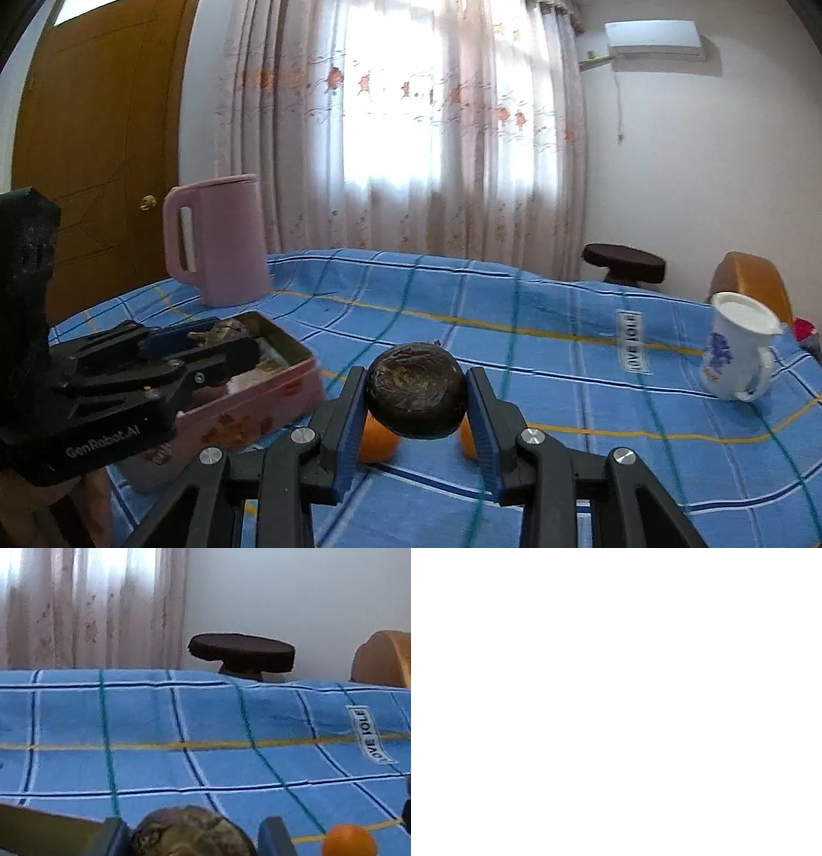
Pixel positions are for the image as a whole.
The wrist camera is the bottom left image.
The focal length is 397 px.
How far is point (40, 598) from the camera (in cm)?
130.3
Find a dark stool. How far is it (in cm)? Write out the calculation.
Position in the image: (241, 653)
Opposite edges: (188, 647), (294, 664)
Size in pixels = √((294 - 188)² + (664 - 647)²) = 107 px
Real size ≈ 59.2 cm
Distance = focal length · real size / size in pixels = 397 · 59.2 / 107 = 219.6 cm
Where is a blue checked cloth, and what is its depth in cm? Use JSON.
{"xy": [140, 739], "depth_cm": 41.1}
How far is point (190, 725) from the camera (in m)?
0.427
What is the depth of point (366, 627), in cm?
233.8
